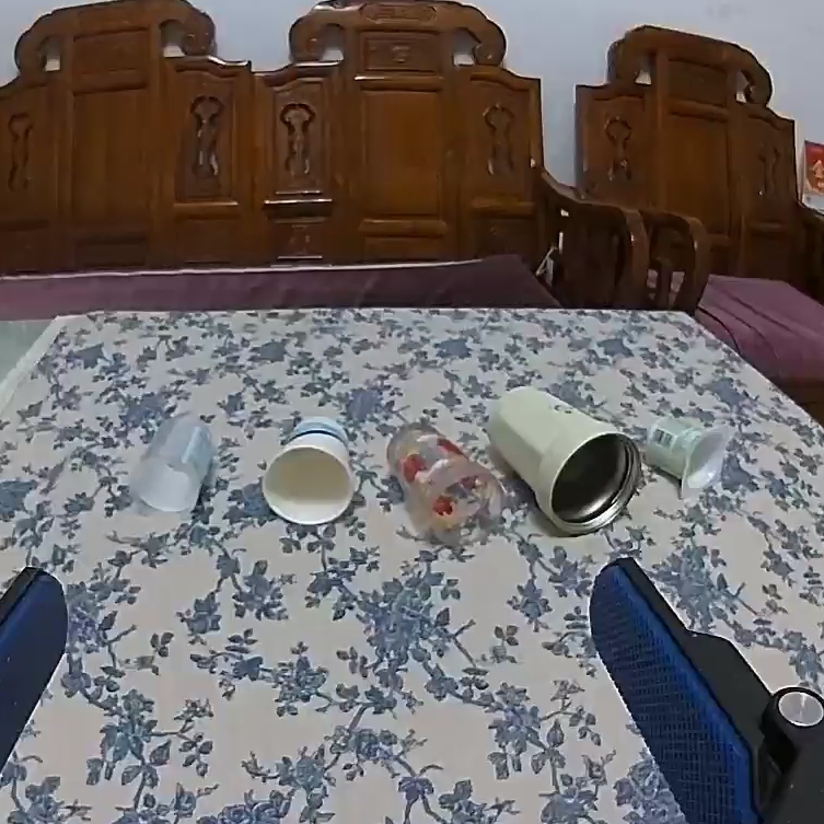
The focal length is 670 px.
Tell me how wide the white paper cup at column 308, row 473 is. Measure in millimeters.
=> 73 millimeters
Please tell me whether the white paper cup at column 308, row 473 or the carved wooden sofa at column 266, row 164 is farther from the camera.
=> the carved wooden sofa
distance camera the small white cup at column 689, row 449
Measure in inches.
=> 21.3 inches
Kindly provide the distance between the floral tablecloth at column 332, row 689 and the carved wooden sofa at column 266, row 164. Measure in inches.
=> 53.7 inches
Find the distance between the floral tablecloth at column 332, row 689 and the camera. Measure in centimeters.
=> 38.5 centimeters
